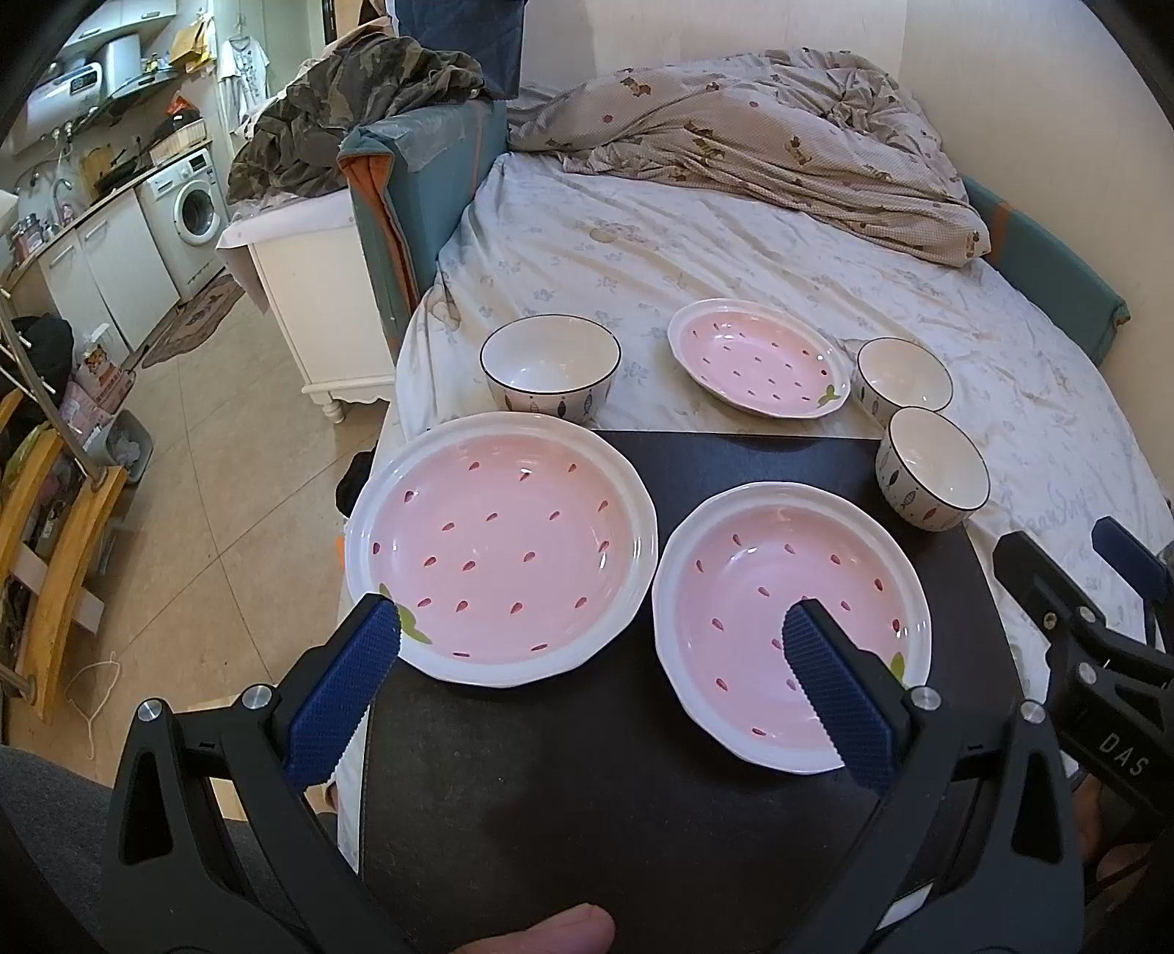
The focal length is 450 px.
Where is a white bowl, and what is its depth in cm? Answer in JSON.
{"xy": [556, 365], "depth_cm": 41.2}
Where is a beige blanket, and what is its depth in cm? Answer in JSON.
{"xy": [805, 130], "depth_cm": 74.9}
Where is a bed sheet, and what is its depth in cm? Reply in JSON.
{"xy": [621, 253], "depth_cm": 57.5}
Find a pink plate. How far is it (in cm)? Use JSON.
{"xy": [760, 548], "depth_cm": 30.0}
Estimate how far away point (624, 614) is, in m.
0.241
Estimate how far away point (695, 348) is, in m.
0.460
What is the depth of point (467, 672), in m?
0.215
